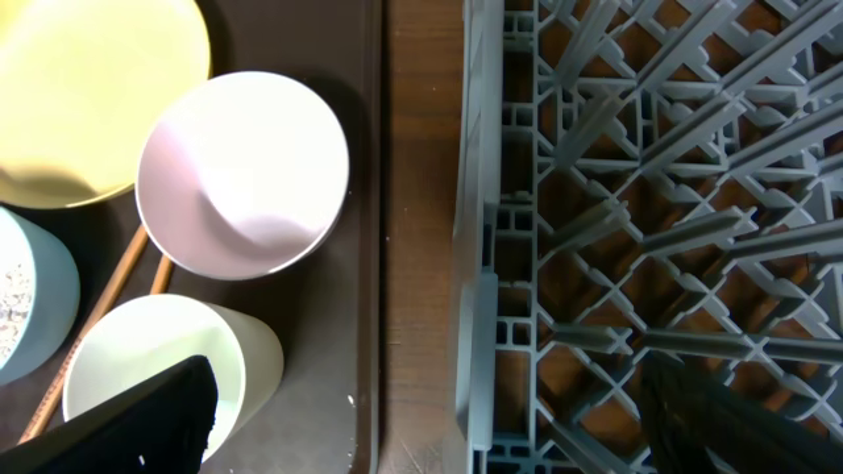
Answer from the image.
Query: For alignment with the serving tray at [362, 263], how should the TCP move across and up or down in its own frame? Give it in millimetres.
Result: Left: 35 mm / down: 57 mm
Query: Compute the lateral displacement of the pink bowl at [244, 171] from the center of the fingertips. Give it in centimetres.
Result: Left: 11.3 cm
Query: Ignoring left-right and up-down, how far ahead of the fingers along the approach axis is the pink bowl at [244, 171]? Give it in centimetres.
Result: 19.5 cm
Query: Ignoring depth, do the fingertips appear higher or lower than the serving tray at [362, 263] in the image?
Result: Lower
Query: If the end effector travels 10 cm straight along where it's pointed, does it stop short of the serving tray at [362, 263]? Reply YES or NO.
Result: YES
